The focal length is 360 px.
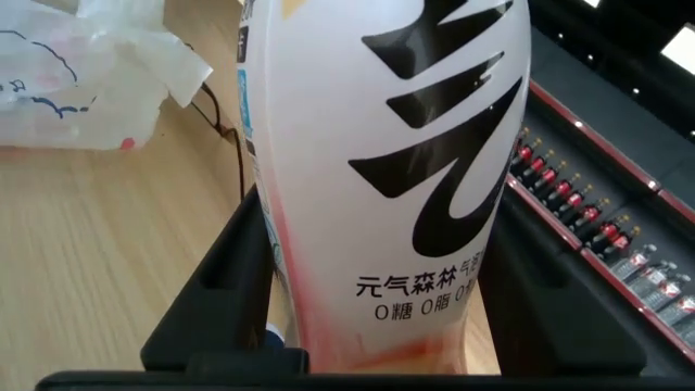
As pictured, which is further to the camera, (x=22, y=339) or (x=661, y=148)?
(x=661, y=148)

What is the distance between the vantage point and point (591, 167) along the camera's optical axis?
5.538ft

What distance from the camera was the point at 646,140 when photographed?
5.349 feet

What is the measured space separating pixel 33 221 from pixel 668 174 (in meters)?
2.10

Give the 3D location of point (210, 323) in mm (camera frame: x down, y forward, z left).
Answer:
(25, 71, 27)

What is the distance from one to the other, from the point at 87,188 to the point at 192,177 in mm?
120

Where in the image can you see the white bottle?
[387, 173]

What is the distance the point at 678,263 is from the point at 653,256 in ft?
0.27

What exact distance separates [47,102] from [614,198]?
2.00 metres

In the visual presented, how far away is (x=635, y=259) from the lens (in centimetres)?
153.5

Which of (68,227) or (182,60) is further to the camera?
(182,60)

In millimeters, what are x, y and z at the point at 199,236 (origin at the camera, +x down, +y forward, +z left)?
(35, 320, 133)

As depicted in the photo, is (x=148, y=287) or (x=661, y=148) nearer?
(x=148, y=287)

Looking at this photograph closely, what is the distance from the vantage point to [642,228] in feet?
5.11

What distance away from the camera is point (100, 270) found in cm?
22.8

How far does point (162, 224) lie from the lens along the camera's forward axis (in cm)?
29.7

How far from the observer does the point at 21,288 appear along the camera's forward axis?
0.19 m

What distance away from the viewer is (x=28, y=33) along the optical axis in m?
0.21
